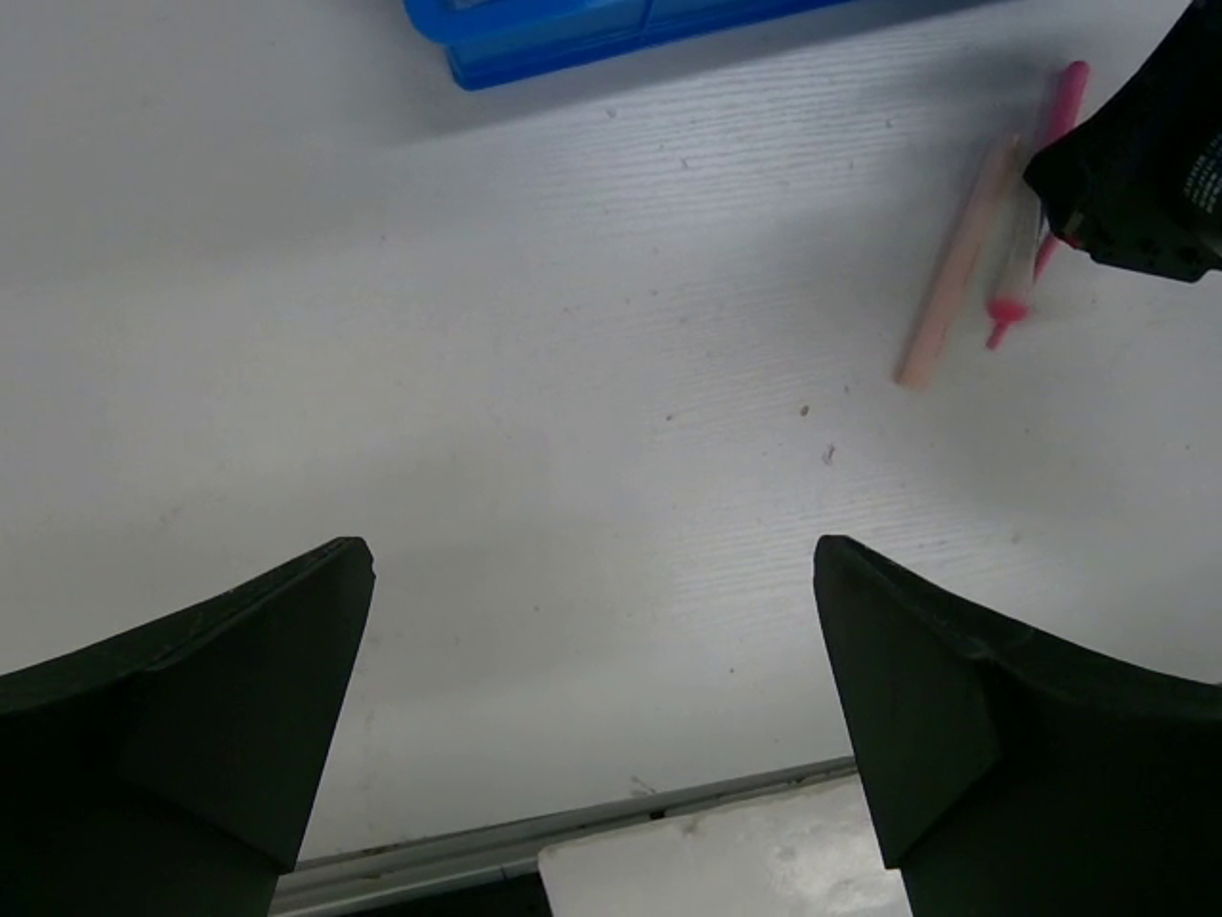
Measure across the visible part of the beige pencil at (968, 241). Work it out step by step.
Physical span ≈ 13.0 cm
Edge pixels: (909, 386), (1013, 135)
Span in the image = √((1013 − 909)² + (386 − 135)²) = 272 px
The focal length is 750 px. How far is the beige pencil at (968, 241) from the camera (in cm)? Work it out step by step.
Depth = focal length × physical span ÷ span in the image = 750 × 13.0 ÷ 272 = 35.8 cm
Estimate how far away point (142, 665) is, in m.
0.083
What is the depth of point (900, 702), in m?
0.106
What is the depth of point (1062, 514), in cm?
41.0
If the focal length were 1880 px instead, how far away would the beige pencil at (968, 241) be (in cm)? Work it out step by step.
Depth = focal length × physical span ÷ span in the image = 1880 × 13.0 ÷ 272 = 89.9 cm
